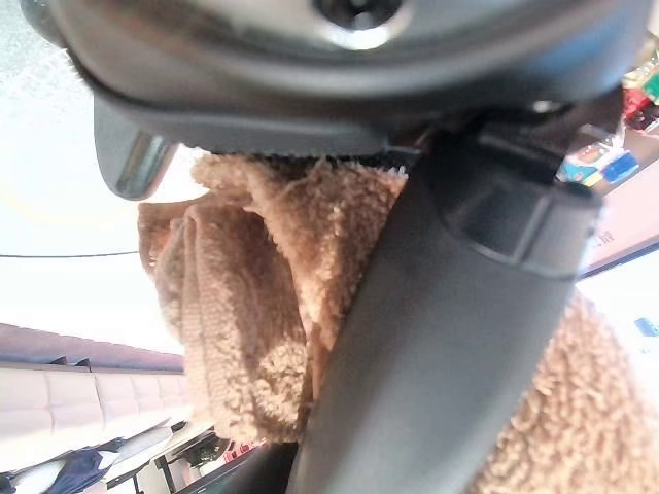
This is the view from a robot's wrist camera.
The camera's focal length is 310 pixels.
How far is the spot at (209, 281) from me, looking through this camera?
[A] 2 inches [B] 3 inches

B

What depth would a depth sensor at the camera report for the spot at (473, 103)?
[A] 2 inches [B] 1 inch

A

Estimate how far the spot at (332, 378) lies from the spot at (443, 453) in the physical scene. Round it.

1 inch

If you measured straight from the spot at (403, 363) to the spot at (483, 28) with a ruler, what would you get?
[A] 6 inches [B] 1 inch [C] 2 inches [D] 3 inches

C

How far does the spot at (443, 453) lie from the point of view of this shot?
[A] 2 inches [B] 4 inches [C] 1 inch

A

Give the depth of the spot at (403, 363) relative to the camera.
[A] 2 inches [B] 1 inch

A

